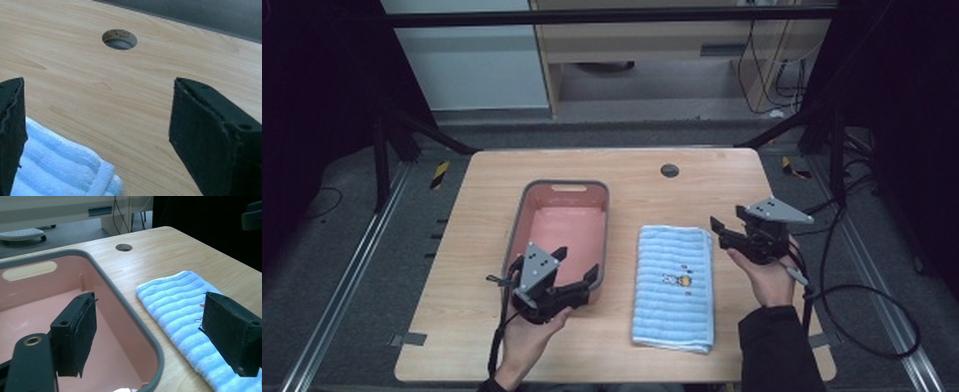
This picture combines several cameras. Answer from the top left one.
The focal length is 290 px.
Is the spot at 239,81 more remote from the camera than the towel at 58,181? yes
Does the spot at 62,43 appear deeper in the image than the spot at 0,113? yes
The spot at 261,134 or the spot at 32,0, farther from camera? the spot at 32,0
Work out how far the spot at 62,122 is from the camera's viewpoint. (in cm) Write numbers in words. twenty-nine centimetres
